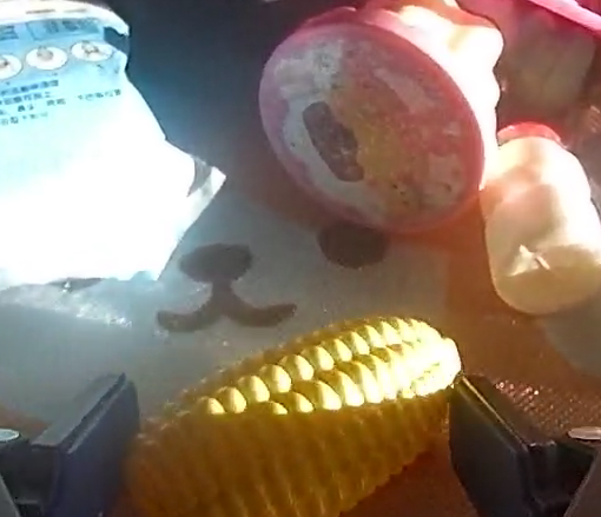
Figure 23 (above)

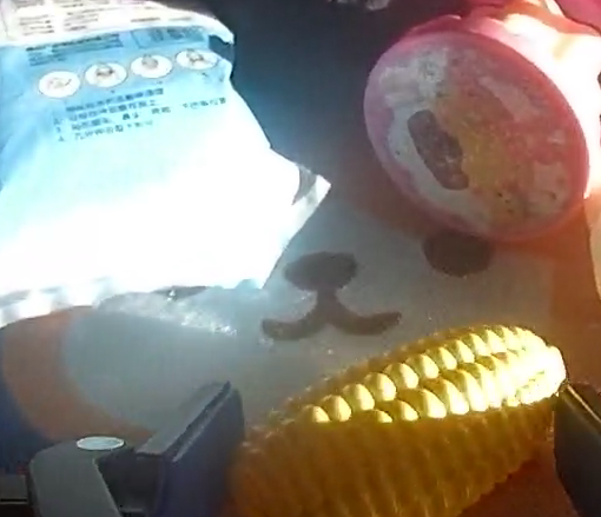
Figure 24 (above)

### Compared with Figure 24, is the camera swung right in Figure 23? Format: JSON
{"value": "yes"}

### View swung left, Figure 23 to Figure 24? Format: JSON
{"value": "yes"}

